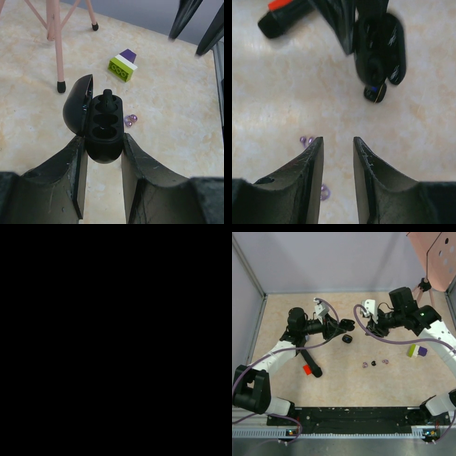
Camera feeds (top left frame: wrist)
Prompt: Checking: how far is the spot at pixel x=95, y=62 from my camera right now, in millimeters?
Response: 544 mm, roughly.

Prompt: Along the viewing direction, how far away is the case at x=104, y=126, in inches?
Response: Approximately 5.1 in.

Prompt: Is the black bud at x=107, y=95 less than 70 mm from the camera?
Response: No.

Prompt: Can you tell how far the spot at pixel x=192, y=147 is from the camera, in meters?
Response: Around 0.446 m.

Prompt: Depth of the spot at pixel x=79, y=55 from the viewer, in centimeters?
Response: The depth is 54.9 cm.

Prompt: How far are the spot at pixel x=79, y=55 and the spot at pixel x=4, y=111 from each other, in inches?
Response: roughly 9.9 in

